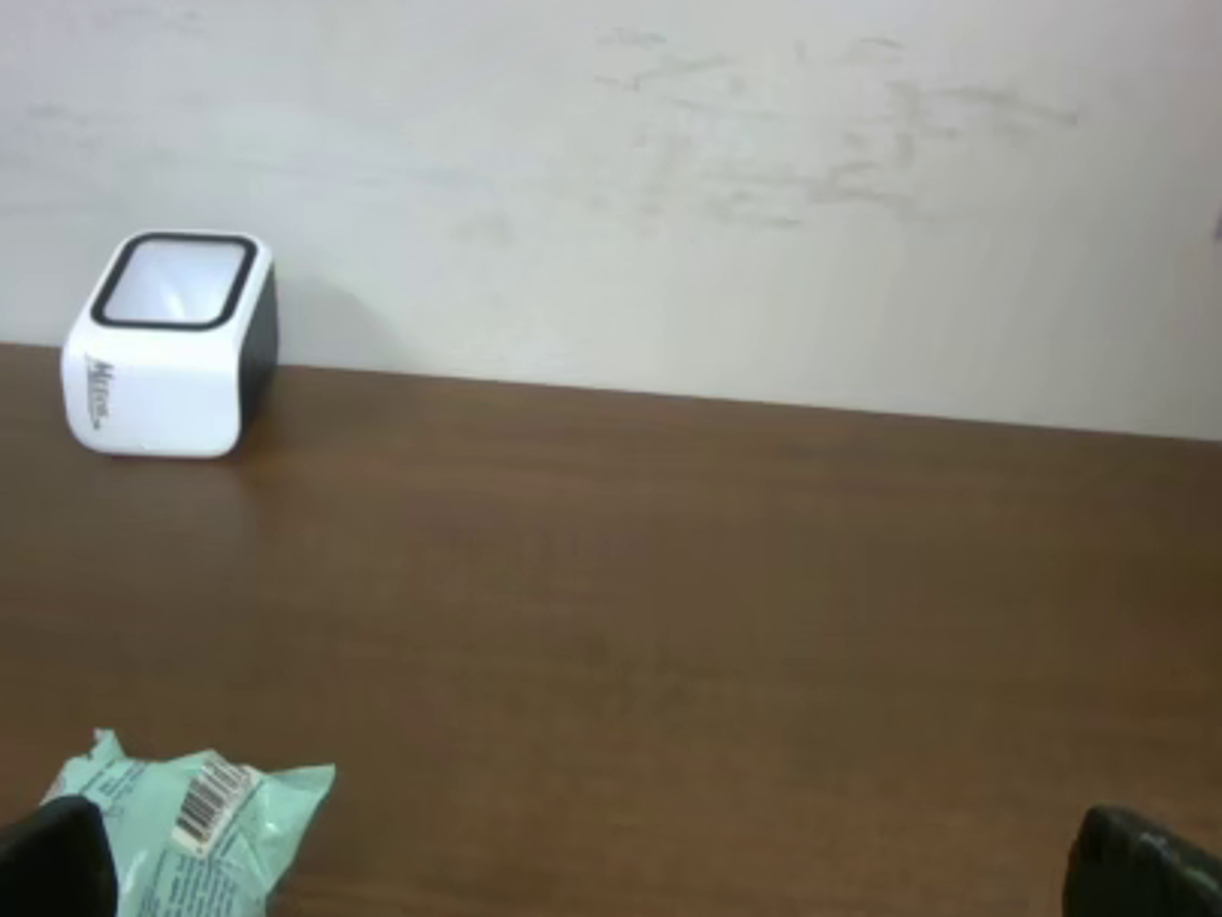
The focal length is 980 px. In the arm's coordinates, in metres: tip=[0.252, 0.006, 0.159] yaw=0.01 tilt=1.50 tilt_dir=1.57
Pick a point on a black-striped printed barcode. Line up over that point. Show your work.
Black-striped printed barcode: pixel (221, 782)
Going straight down, the gripper lands: below the image
Gap right in the image ≈ -0.094 m
Gap up in the image ≈ 0.130 m
Image right, in the arm's axes = (cos(yaw), sin(yaw)) = (cos(0.01), sin(0.01)) = (1.000, 0.010)
Image up, in the arm's axes = (-sin(yaw), cos(yaw)) = (-0.010, 1.000)
Move = gap right × image right + gap up × image up = -0.094 × (1.000, 0.010) + 0.130 × (-0.010, 1.000) = (-0.095, 0.129) m
New position = tip + move = (0.252, 0.006) + (-0.095, 0.129) = (0.157, 0.135) m
Length of the move = √((-0.095)² + 0.129²) = 0.160 m
Already lined up (within 0.02 m)? 0.160 ≥ 0.02, so no
